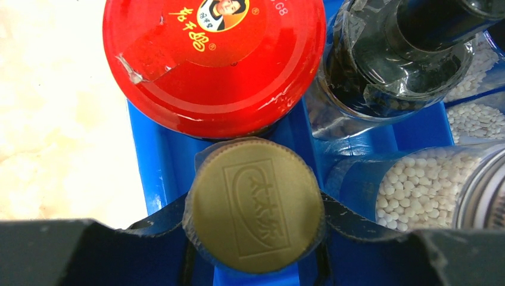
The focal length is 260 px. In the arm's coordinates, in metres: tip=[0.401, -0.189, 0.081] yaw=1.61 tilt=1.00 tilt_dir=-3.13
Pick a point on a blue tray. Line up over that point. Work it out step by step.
Blue tray: at (167, 149)
Where the gripper would land: (256, 176)
Gap right in the image ≈ -0.046 m
Gap up in the image ≈ 0.014 m
Image right, in the arm's axes = (cos(yaw), sin(yaw)) = (cos(1.61), sin(1.61)) = (-0.039, 0.999)
Image up, in the arm's axes = (-sin(yaw), cos(yaw)) = (-0.999, -0.039)
Move = gap right · image right + gap up · image up = -0.046 · (-0.039, 0.999) + 0.014 · (-0.999, -0.039) = (-0.012, -0.046) m
Goal = tip + move = (0.401, -0.189) + (-0.012, -0.046) = (0.389, -0.235) m
Distance to move = √((-0.012)² + (-0.046)²) = 0.048 m
Lined up to begin with (within 0.02 m)? 0.048 ≥ 0.02, so no
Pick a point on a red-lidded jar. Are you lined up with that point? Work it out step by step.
Red-lidded jar: at (214, 80)
Where the gripper would land: (256, 176)
Gap right in the image ≈ -0.014 m
Gap up in the image ≈ 0.026 m
Image right, in the arm's axes = (cos(yaw), sin(yaw)) = (cos(1.61), sin(1.61)) = (-0.039, 0.999)
Image up, in the arm's axes = (-sin(yaw), cos(yaw)) = (-0.999, -0.039)
Move = gap right · image right + gap up · image up = -0.014 · (-0.039, 0.999) + 0.026 · (-0.999, -0.039) = (-0.025, -0.015) m
Goal = tip + move = (0.401, -0.189) + (-0.025, -0.015) = (0.376, -0.204) m
Distance to move = √((-0.025)² + (-0.015)²) = 0.029 m
Lined up (within 0.02 m)? 0.029 ≥ 0.02, so no
